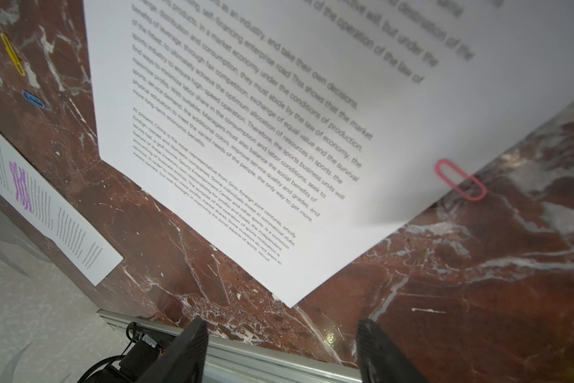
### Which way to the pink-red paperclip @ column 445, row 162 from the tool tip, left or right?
Right.

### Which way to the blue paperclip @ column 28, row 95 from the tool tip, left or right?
Left.

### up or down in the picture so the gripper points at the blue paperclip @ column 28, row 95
Up.

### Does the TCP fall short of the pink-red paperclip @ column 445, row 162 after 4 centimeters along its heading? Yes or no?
No.

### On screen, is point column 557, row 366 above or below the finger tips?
Below.

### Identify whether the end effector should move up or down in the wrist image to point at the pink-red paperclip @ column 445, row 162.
Up.

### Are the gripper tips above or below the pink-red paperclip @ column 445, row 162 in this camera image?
Below.

